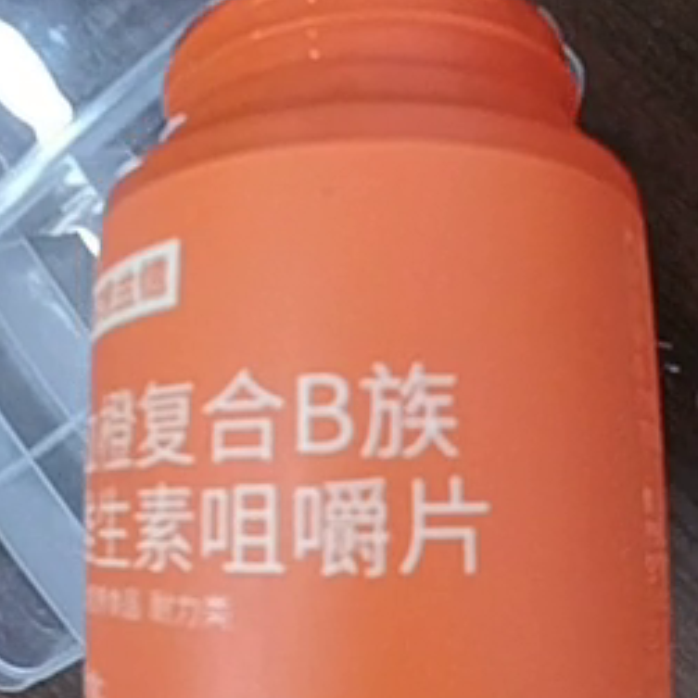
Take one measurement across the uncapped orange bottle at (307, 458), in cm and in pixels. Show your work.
True size ≈ 4.6 cm
Endpoints: (87, 458), (663, 458)
Apparent size = 663 − 87 = 576 px
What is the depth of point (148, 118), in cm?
14.4
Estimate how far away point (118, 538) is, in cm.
6.8
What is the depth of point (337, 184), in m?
0.066
